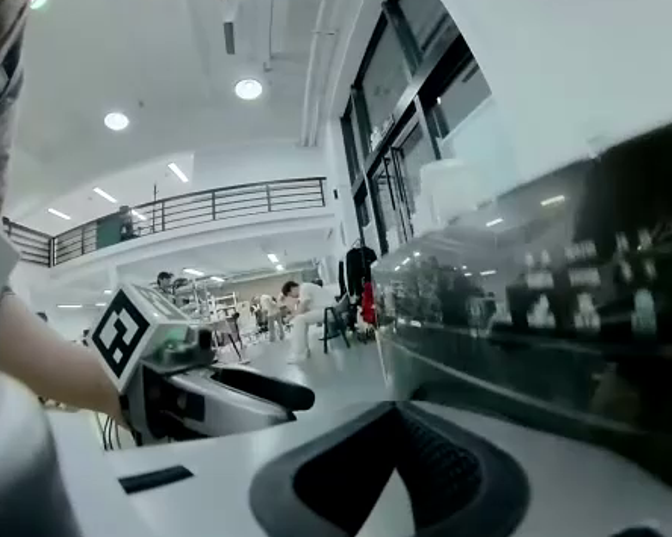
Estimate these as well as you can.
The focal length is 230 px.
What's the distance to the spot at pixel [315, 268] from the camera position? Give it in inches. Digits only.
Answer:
237.6
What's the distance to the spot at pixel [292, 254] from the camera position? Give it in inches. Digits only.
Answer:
242.3
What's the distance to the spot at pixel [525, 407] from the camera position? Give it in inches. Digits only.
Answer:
3.8
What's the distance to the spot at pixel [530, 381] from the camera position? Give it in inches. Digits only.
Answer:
3.7
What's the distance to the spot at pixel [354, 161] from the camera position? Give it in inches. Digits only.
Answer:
170.7
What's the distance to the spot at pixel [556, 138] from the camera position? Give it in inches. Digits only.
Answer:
22.7
